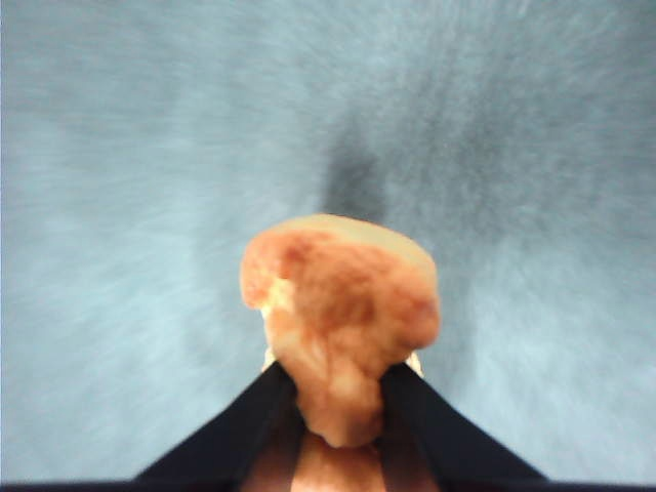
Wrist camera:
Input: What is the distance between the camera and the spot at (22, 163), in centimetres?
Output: 17.9 centimetres.
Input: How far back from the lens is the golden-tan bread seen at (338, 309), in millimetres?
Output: 94 millimetres.
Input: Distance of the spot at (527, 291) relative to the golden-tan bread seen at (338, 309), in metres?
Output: 0.079 metres.
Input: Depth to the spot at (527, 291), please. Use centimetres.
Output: 14.6 centimetres.
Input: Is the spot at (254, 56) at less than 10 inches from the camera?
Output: Yes.
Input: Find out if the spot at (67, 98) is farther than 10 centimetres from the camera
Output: Yes.
